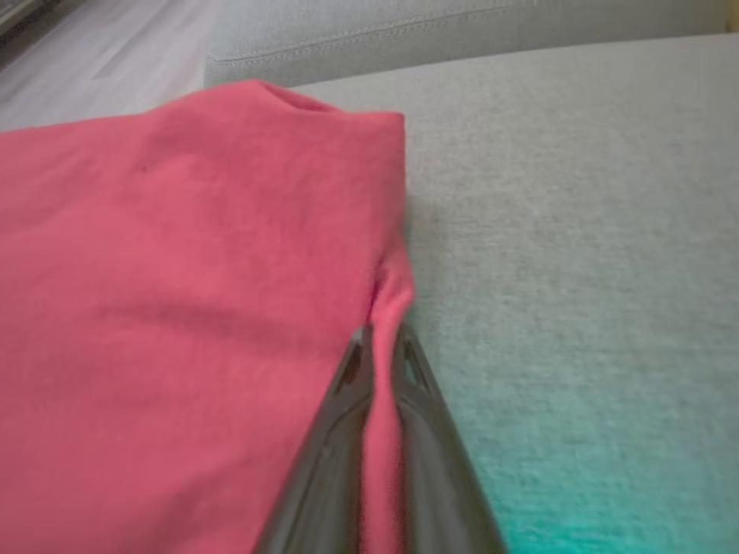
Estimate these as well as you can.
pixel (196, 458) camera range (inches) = 3.2
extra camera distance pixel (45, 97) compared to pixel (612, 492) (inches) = 54.3
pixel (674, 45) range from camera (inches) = 8.1
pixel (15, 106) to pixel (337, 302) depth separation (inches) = 54.2
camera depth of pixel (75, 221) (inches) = 4.6
